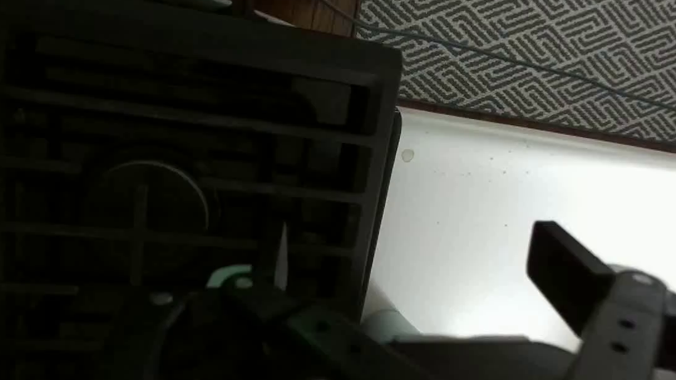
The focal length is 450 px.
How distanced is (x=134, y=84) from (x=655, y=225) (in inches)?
21.04

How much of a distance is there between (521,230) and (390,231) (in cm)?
13.6

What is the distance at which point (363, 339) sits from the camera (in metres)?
0.088

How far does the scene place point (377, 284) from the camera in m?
0.455

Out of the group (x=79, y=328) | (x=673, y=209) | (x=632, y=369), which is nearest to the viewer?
(x=632, y=369)

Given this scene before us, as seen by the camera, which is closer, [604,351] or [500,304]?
[604,351]

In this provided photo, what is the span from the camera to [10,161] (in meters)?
0.327

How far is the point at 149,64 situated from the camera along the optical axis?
0.348m

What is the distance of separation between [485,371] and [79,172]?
344 millimetres

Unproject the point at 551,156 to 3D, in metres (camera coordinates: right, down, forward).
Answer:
(0.207, -0.033, 0.447)

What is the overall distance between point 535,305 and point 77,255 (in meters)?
0.457

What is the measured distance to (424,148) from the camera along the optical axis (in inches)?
16.61

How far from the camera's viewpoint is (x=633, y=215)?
1.596 ft

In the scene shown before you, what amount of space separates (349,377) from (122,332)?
0.163 ft

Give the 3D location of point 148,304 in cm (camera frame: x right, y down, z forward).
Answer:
(-4.3, 2.6, 10.2)

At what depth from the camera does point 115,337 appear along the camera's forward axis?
93mm

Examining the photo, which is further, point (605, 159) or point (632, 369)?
point (605, 159)

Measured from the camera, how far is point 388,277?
0.455m

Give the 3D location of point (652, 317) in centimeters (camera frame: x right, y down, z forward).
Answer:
(6.6, 2.7, 9.7)

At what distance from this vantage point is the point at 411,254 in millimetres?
454

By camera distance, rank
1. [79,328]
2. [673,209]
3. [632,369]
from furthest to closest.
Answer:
1. [673,209]
2. [79,328]
3. [632,369]

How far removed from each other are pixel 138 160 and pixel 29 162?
76 mm

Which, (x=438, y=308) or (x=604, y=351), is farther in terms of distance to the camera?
(x=438, y=308)
